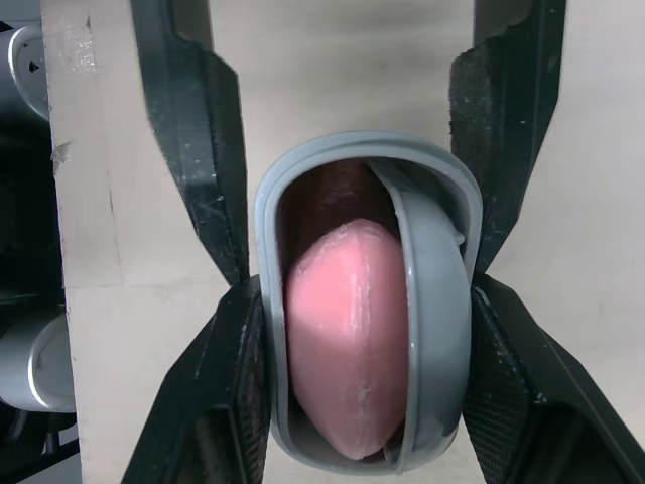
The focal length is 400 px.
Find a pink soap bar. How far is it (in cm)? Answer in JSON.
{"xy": [346, 287], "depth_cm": 6.2}
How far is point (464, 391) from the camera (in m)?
0.070
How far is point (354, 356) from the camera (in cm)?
6.1
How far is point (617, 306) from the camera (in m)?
0.186
